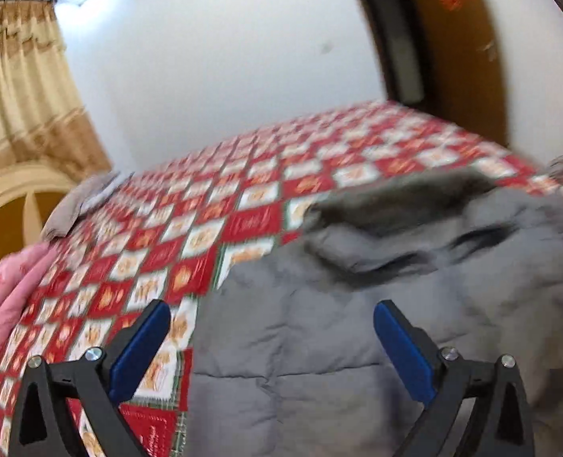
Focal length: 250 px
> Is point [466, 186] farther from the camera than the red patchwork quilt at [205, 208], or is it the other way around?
red patchwork quilt at [205, 208]
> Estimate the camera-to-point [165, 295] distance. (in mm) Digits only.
322
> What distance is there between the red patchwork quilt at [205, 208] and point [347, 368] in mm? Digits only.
478
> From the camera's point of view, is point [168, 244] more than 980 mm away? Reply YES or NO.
NO.
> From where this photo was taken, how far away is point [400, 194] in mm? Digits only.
275
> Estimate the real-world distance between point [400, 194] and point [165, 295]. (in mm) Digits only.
351
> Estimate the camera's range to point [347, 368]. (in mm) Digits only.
151
